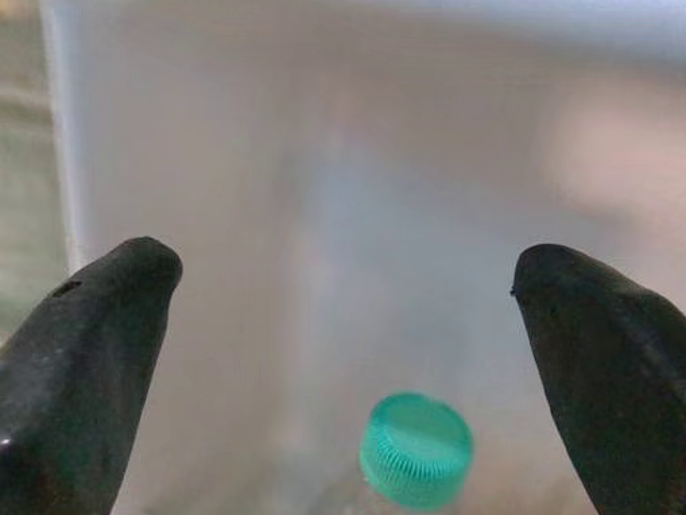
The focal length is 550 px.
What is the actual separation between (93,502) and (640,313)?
73 millimetres

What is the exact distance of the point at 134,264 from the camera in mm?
83

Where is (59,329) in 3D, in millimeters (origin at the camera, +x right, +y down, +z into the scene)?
(-34, 9, 64)

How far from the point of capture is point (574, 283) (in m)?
0.084

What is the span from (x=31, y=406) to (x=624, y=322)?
7.1cm

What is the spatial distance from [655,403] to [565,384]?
0.023 metres

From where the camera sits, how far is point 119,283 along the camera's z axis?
0.249 feet

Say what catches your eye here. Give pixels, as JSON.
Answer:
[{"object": "green cap", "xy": [417, 452]}]

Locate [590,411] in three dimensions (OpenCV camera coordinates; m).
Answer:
(0.035, 0.022, 0.080)

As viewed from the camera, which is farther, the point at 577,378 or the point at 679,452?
the point at 577,378

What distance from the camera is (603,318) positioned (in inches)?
3.02

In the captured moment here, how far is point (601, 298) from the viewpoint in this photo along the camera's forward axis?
7.8cm

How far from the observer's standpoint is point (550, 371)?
94mm

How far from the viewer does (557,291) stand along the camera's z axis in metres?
0.088

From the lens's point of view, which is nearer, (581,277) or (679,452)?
(679,452)

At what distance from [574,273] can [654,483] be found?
1.21 inches

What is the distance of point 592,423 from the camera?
8.0 centimetres
